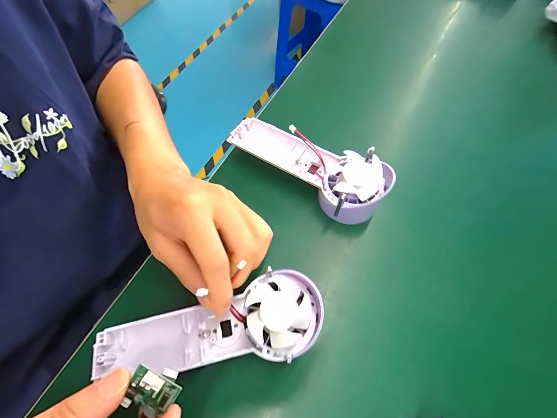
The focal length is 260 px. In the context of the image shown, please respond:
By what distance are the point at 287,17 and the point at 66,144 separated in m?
1.197

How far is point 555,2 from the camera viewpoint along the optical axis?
0.410 meters

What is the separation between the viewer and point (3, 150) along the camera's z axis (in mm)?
203

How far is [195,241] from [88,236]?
0.157 m

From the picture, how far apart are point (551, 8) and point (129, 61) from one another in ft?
2.011

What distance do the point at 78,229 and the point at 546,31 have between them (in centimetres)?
70.4

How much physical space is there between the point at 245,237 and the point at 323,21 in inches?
44.46

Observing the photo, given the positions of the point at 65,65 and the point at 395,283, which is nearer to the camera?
the point at 65,65

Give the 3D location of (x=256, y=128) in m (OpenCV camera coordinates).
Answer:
(-0.025, -0.093, 0.305)

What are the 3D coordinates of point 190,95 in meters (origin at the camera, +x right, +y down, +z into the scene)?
(-0.687, -0.890, 2.080)

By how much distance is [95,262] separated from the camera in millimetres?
271

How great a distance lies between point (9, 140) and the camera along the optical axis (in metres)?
0.203

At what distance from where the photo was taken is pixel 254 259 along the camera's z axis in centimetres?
19.6

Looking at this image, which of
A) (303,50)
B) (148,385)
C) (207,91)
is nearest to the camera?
(148,385)

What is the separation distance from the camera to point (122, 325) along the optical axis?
8.26 inches

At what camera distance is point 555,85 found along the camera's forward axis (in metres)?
0.374

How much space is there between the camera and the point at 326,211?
26.9 centimetres

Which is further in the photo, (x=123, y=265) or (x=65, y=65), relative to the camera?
(x=123, y=265)

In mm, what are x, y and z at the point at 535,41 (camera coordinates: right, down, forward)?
(424, -275, 435)

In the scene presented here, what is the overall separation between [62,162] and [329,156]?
24.0cm

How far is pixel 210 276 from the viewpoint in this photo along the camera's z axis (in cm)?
17.6

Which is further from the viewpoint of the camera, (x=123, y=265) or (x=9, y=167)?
(x=123, y=265)

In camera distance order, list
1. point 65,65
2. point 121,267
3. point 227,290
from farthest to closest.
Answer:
point 121,267 → point 65,65 → point 227,290
